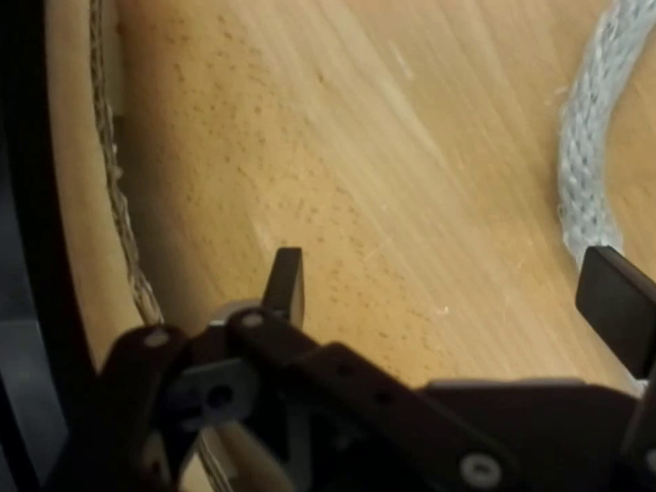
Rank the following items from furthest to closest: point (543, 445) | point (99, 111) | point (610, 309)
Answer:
point (99, 111) → point (610, 309) → point (543, 445)

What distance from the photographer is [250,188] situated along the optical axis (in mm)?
254

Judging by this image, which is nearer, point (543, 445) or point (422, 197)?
point (543, 445)

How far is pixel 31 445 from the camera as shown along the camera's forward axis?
0.22 metres

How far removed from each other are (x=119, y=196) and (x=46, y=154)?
0.03 meters

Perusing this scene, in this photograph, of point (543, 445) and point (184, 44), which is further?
point (184, 44)

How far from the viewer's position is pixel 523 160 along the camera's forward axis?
0.686 ft

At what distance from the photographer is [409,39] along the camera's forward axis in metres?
0.22

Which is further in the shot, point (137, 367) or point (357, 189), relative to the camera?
point (357, 189)

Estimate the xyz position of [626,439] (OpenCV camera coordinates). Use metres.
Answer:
(0.043, 0.028, 0.070)

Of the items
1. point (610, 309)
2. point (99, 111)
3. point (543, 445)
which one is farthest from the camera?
point (99, 111)

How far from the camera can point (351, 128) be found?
9.16 inches

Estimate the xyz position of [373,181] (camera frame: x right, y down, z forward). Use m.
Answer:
(0.021, -0.030, 0.232)

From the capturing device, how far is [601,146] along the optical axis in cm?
19.8

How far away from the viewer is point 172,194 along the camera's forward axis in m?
0.27

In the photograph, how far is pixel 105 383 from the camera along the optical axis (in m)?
0.09

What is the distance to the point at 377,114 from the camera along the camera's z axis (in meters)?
0.23

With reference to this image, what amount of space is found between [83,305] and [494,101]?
7.61 inches

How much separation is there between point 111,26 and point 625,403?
0.25m

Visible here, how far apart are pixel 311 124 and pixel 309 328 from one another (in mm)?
100

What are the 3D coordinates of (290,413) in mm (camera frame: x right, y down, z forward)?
(-7, 33, 100)

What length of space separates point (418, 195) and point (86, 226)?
141mm

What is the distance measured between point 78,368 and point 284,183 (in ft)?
0.39
